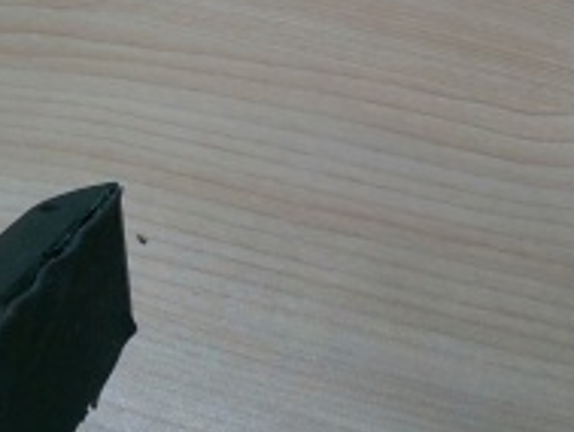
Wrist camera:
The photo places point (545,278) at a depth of 0.148 m.
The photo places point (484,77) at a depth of 0.188 m.
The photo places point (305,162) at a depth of 0.174 m.
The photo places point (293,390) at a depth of 0.138 m.
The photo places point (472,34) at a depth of 0.200 m.
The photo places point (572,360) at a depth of 0.136 m.
